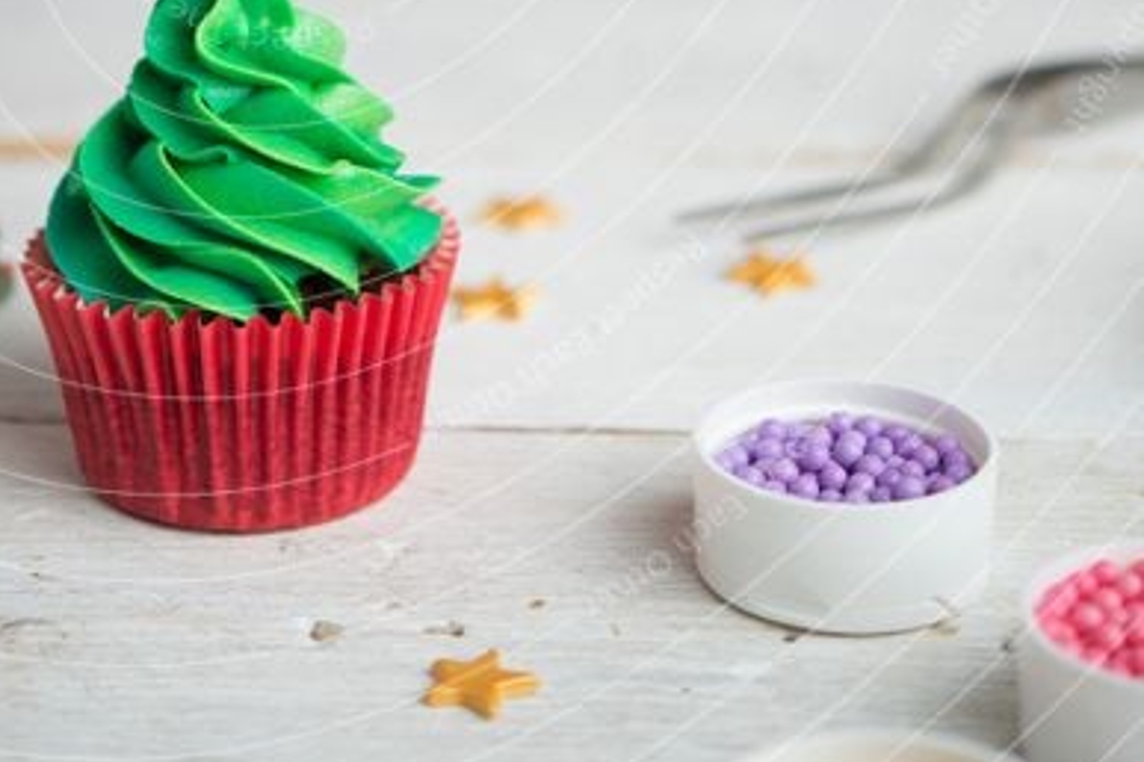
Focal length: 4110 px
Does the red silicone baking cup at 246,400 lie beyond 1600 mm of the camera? No
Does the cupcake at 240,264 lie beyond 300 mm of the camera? Yes
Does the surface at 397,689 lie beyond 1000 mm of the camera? No
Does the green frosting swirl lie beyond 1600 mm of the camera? No
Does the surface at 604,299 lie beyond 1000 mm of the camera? No
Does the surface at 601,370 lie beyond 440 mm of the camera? Yes
